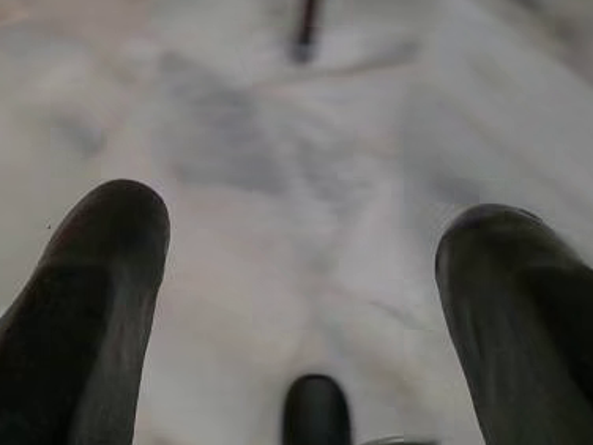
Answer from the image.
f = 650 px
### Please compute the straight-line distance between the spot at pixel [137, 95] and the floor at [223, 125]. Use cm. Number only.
10.6

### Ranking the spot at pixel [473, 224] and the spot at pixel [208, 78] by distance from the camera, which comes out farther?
spot at pixel [208, 78]

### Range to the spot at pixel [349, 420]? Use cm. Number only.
64.1

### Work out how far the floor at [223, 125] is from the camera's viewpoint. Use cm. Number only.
69.9

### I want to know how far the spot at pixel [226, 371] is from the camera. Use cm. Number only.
64.8

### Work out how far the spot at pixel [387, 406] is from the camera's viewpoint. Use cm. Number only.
65.7

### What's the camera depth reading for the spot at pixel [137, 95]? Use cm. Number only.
71.1

